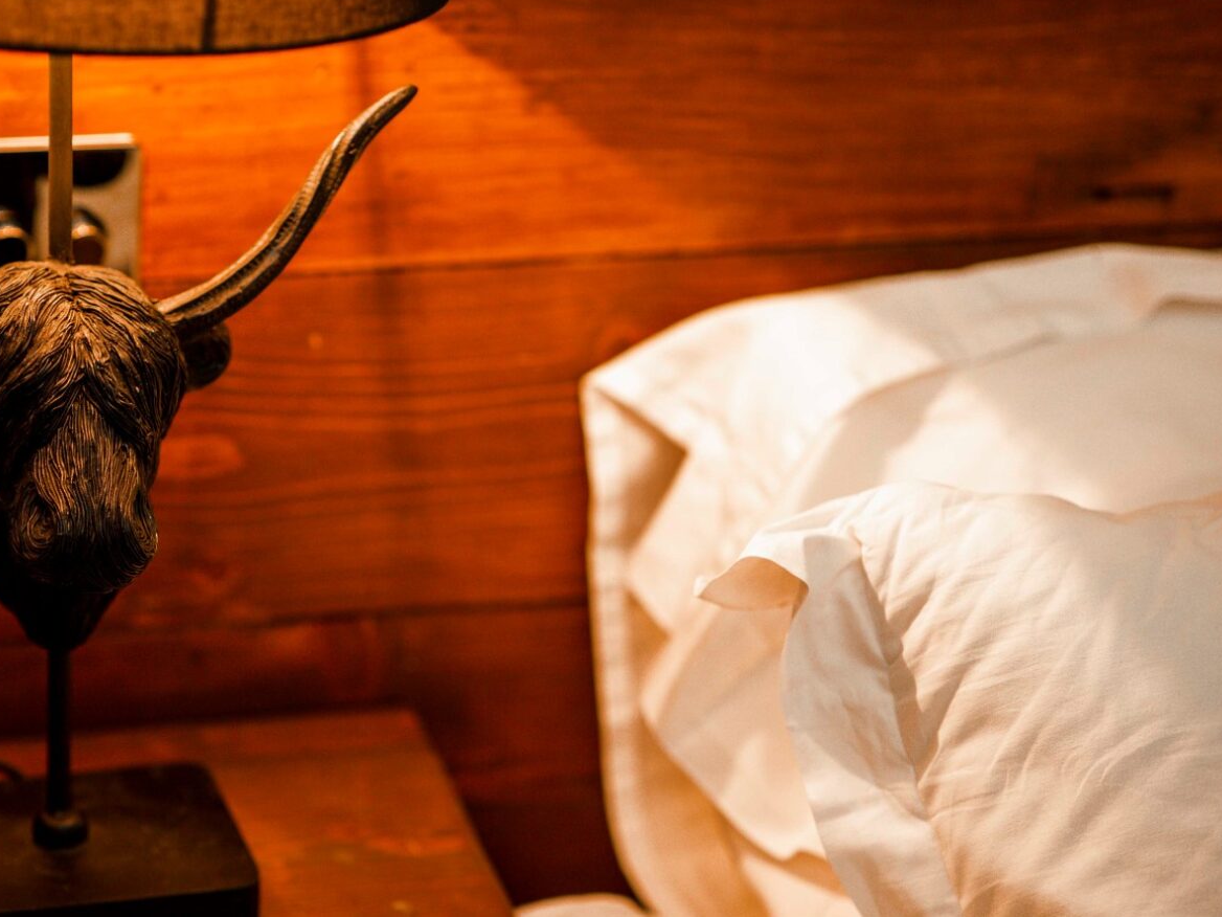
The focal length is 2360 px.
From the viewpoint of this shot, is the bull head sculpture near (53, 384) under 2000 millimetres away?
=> yes
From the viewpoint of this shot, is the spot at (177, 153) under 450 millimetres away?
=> no
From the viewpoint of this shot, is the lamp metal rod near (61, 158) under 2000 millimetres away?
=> yes
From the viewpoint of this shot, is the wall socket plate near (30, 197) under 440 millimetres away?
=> no
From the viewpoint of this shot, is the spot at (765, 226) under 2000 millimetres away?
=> yes
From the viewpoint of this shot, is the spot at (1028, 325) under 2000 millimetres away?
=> yes
